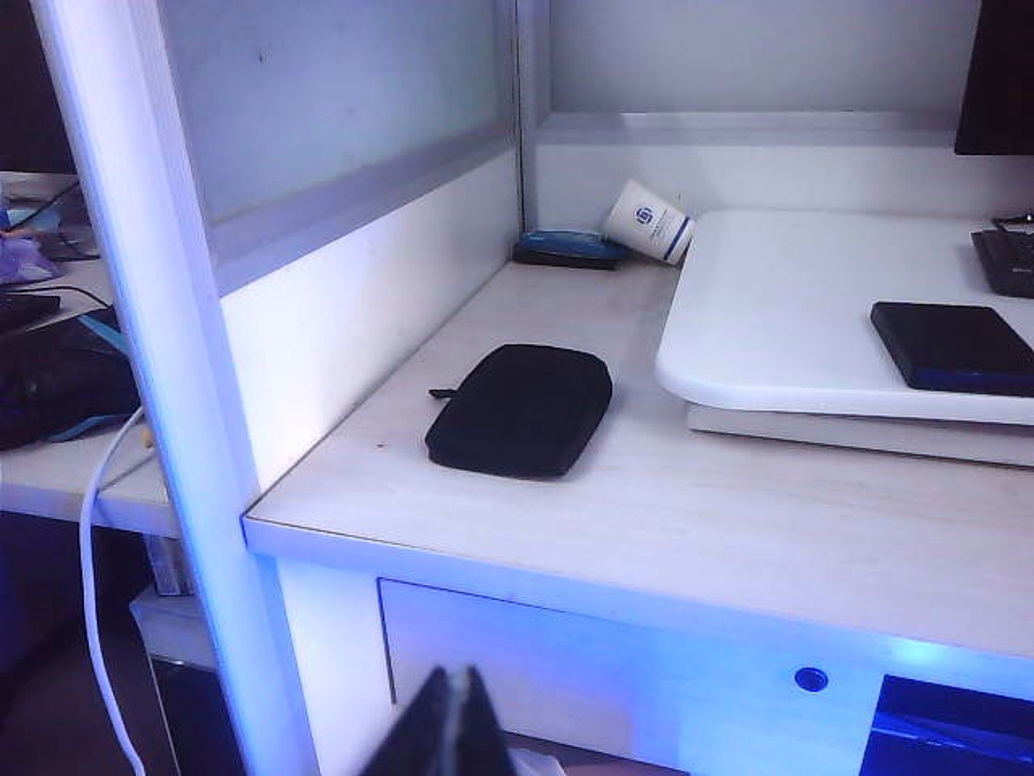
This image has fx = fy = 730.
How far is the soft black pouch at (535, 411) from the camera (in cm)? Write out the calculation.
Physical size ≈ 10.4 cm
Edges: (452, 400), (599, 421)
Size in the image = √((599 - 452)² + (421 - 400)²) = 148 px
Depth = focal length × physical size / size in the image = 730 × 10.4 / 148 = 51.3 cm
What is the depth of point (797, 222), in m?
0.791
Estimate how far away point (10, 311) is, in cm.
64.9
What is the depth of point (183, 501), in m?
0.405
